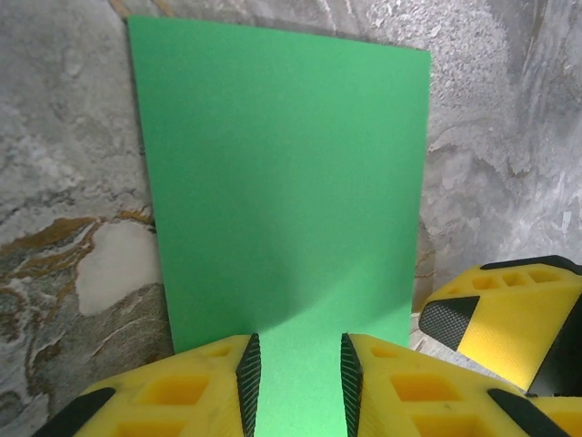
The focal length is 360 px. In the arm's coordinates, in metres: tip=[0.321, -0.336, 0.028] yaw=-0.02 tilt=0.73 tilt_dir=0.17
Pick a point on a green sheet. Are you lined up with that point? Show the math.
Green sheet: pixel (285, 137)
Going straight down, the gripper lands at: (273, 332)
Gap right in the image ≈ 0.005 m
Gap up in the image ≈ 0.054 m
Image right, in the arm's axes = (cos(yaw), sin(yaw)) = (cos(-0.02), sin(-0.02)) = (1.000, -0.020)
Image up, in the arm's axes = (-sin(yaw), cos(yaw)) = (0.020, 1.000)
Move = gap right · image right + gap up · image up = 0.005 · (1.000, -0.020) + 0.054 · (0.020, 1.000) = (0.006, 0.054) m
New position = tip + move = (0.321, -0.336) + (0.006, 0.054) = (0.327, -0.282) m
Distance to move = √(0.006² + 0.054²) = 0.054 m
Lined up (within 0.02 m)? 0.054 ≥ 0.02, so no
